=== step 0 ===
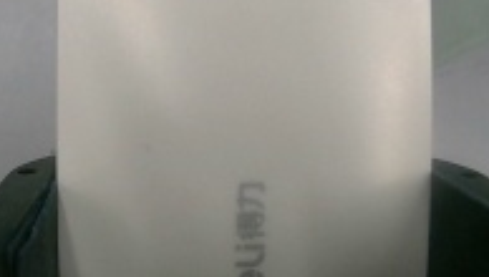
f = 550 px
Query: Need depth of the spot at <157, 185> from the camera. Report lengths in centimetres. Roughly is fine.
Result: roughly 8 cm
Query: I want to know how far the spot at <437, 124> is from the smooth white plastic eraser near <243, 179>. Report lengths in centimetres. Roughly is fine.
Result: roughly 15 cm
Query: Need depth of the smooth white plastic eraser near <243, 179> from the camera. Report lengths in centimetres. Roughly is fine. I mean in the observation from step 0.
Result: roughly 9 cm
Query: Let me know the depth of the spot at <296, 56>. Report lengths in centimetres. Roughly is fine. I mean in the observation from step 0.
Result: roughly 9 cm
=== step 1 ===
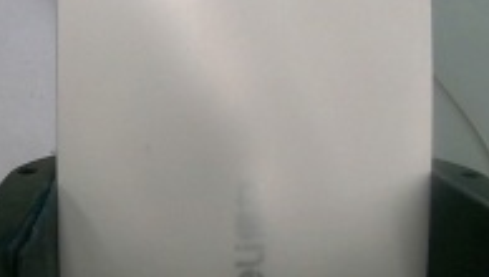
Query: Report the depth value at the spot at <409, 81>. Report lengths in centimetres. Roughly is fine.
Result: roughly 9 cm
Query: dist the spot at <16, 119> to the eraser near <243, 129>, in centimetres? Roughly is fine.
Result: roughly 15 cm
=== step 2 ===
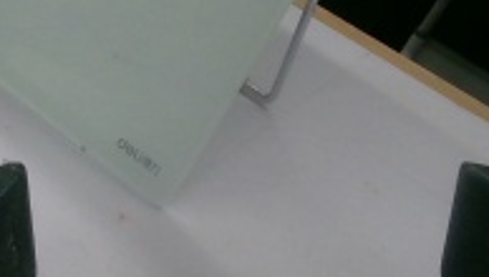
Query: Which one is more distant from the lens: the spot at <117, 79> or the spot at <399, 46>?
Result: the spot at <399, 46>
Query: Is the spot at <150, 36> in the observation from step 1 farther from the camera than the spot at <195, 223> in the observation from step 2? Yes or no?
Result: no
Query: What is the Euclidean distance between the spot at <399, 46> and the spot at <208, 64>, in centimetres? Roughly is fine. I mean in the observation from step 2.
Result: roughly 162 cm
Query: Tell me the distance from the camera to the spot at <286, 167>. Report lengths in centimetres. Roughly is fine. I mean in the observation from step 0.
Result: roughly 9 cm
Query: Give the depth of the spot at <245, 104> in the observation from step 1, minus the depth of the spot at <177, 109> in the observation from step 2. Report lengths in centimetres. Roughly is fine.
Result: -13 cm
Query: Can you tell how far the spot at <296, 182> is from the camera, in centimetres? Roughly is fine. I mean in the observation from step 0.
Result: roughly 9 cm
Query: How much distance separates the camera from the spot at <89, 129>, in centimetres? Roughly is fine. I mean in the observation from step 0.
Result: roughly 8 cm
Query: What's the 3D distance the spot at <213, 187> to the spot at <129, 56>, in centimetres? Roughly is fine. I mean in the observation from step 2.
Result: roughly 7 cm
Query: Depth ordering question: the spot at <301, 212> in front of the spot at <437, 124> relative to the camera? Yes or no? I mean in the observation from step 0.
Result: yes
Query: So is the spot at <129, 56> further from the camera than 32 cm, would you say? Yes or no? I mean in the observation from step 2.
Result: no
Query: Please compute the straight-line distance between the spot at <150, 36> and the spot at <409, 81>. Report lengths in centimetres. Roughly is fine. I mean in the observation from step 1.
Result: roughly 4 cm
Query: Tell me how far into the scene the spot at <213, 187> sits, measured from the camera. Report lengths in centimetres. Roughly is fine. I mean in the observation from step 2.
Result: roughly 24 cm
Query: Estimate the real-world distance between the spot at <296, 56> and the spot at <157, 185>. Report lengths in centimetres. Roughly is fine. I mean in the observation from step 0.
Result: roughly 3 cm
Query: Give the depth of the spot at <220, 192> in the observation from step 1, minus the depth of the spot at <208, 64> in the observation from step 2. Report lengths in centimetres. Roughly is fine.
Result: -12 cm
